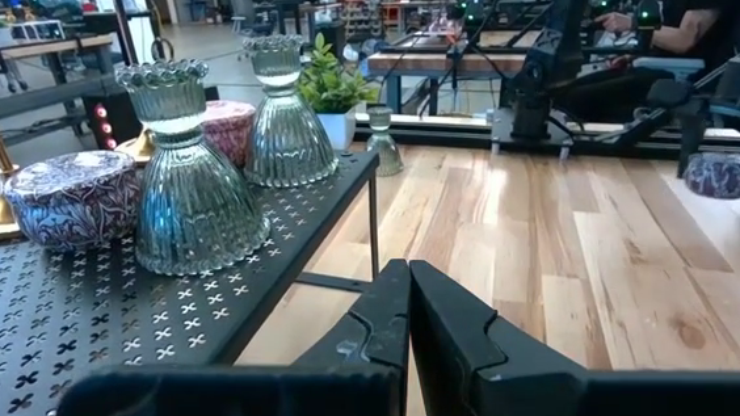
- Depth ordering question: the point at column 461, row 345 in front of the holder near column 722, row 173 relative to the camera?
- Yes
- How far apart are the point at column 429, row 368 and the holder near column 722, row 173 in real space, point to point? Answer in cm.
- About 52.7 centimetres
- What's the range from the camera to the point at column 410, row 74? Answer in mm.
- About 1806 millimetres
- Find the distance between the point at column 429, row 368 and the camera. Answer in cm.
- About 8.2 centimetres
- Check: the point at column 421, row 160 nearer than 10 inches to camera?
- No
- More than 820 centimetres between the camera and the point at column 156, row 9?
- No
